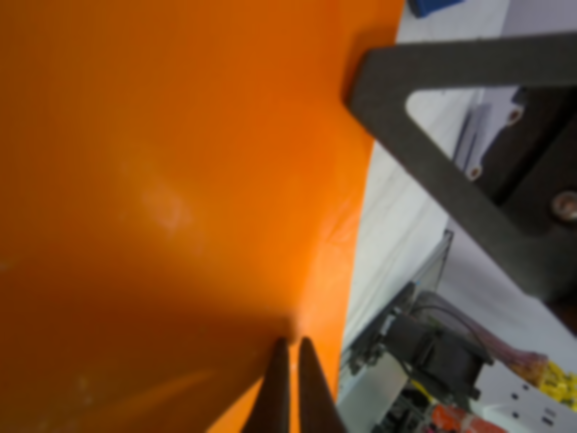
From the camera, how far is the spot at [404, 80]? 2.3in
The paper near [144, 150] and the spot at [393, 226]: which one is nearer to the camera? the paper near [144, 150]
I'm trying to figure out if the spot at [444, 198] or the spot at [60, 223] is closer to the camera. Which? the spot at [60, 223]
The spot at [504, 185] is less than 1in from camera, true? no
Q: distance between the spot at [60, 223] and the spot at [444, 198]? 3.5in
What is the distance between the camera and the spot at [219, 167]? 2.1in
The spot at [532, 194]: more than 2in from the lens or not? yes
